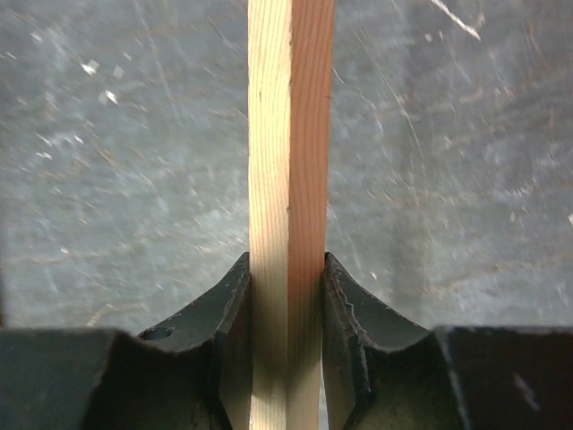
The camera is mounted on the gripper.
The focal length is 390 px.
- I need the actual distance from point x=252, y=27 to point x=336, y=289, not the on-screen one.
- 0.075m
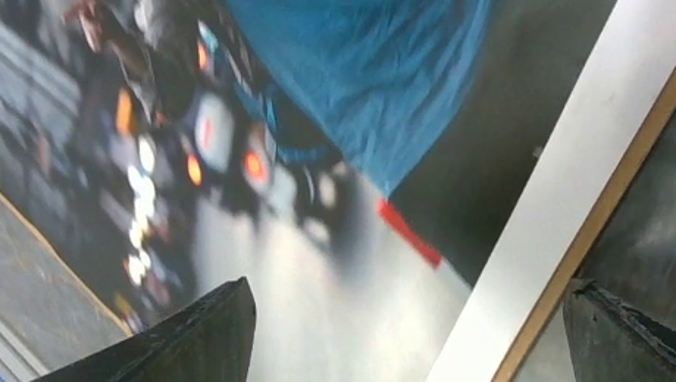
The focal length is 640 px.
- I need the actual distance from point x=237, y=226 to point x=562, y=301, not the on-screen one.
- 0.119m
